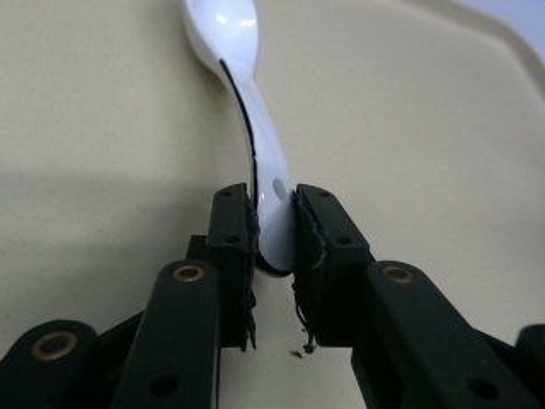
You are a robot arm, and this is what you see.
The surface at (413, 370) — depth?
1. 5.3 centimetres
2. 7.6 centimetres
1. 5.3 centimetres
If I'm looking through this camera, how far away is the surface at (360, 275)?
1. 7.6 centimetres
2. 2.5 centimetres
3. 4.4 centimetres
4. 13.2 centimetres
1. 7.6 centimetres
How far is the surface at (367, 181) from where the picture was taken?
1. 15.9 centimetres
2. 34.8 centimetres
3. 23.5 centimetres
1. 15.9 centimetres
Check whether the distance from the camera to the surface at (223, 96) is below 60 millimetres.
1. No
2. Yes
1. No
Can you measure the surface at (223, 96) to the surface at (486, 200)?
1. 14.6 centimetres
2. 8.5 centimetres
1. 14.6 centimetres
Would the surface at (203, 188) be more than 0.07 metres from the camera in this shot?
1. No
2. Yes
2. Yes
